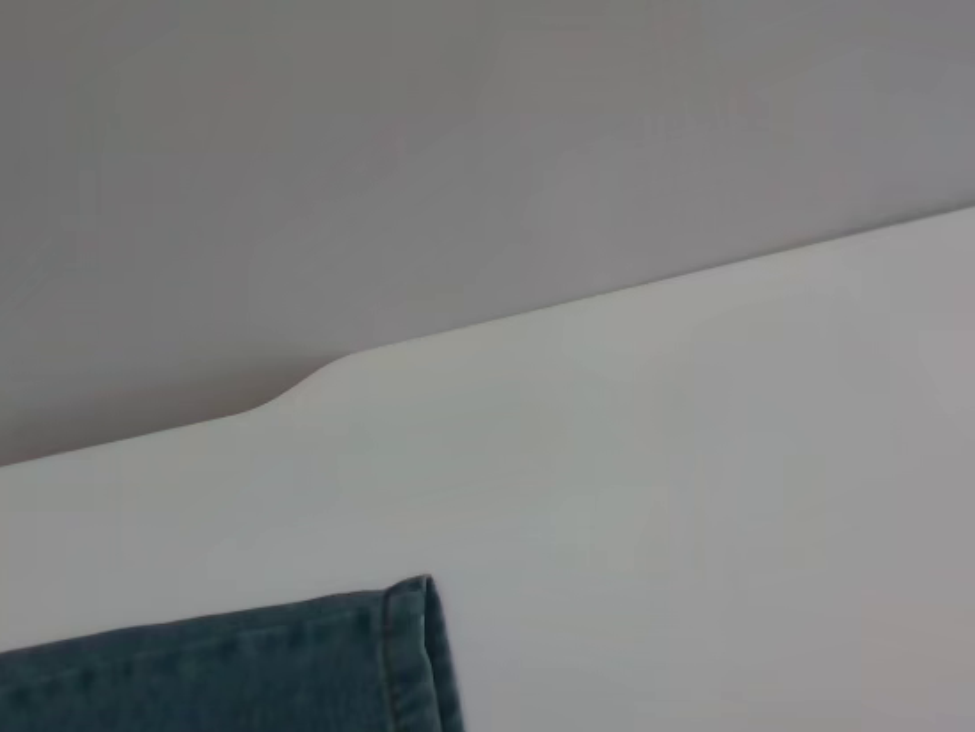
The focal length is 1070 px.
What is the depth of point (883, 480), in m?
0.38
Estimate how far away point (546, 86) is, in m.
0.39
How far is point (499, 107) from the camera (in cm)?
39.8
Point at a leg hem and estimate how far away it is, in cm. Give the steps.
Pixel: (414, 709)
Endpoints: (392, 722), (461, 712)
Size in the image = sqrt((461 - 392)^2 + (722 - 712)^2) = 70 px
Real size ≈ 2.5 cm
Distance from the camera = focal length * real size / size in the image = 1070 * 2.5 / 70 = 38.2 cm
